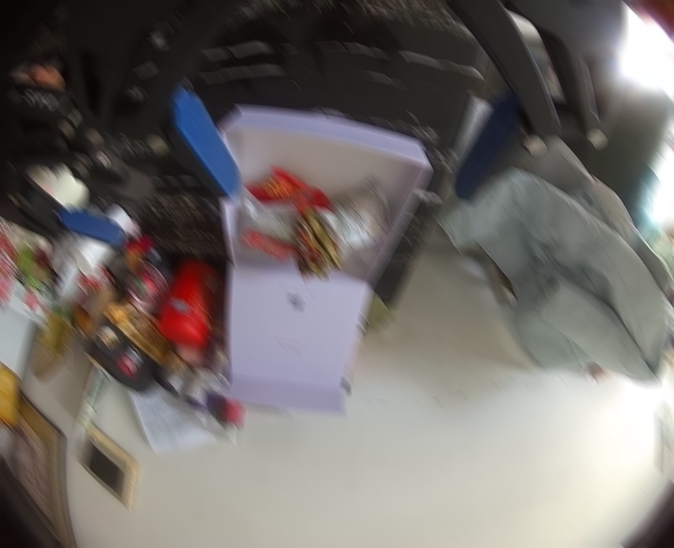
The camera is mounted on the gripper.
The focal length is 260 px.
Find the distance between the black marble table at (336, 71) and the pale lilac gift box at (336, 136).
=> approximately 8.2 cm
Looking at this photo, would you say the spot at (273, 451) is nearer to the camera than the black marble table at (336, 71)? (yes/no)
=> no
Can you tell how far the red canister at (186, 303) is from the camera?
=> approximately 39.8 cm
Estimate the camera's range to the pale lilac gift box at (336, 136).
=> approximately 23.0 cm
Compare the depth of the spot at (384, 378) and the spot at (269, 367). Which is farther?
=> the spot at (384, 378)
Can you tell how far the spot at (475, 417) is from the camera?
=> approximately 53.5 cm
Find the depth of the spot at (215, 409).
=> approximately 45.0 cm
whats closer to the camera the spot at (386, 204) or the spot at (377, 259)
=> the spot at (386, 204)
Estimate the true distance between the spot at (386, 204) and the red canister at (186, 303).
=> approximately 37.1 cm
